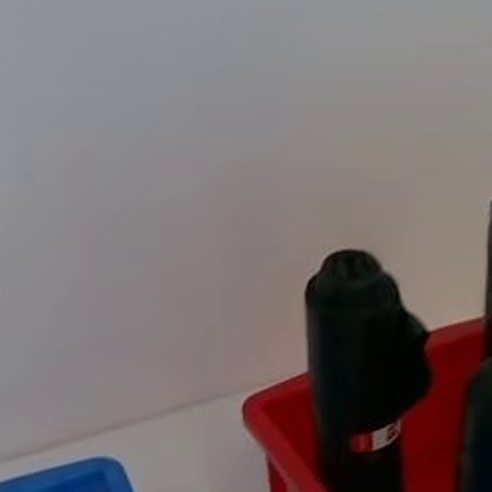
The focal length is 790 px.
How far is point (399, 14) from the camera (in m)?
0.428
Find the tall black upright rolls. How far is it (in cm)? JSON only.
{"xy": [361, 347], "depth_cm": 30.1}
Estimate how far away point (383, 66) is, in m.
0.440
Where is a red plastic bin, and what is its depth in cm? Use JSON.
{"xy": [291, 475], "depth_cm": 34.8}
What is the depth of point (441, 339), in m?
0.418
